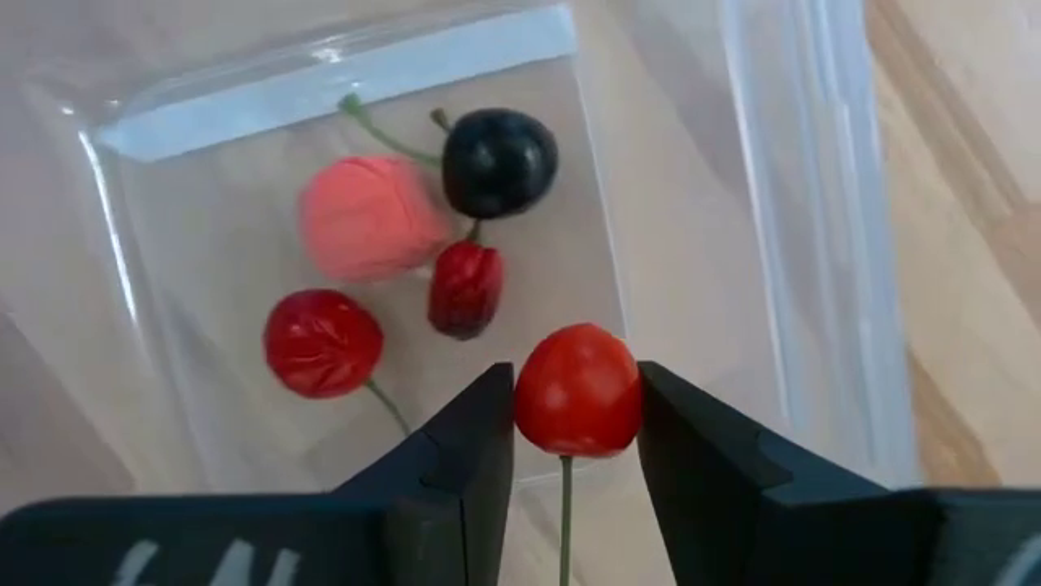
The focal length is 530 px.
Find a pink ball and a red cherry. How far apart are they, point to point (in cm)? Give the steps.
Pink ball: pixel (373, 218), depth: about 10.7 cm
Red cherry: pixel (579, 391), depth: about 9.2 cm
Difference across the image: about 5.1 cm
Depth difference = 10.7 - 9.2 = 1.5 cm
Total distance = sqrt(difference across the image^2 + depth difference^2) = sqrt(5.1^2 + 1.5^2) = 5.3 cm
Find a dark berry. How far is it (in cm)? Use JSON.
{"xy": [500, 160], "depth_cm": 11.1}
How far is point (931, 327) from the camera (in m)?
0.127
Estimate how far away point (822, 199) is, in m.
0.125
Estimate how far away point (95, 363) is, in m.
0.139
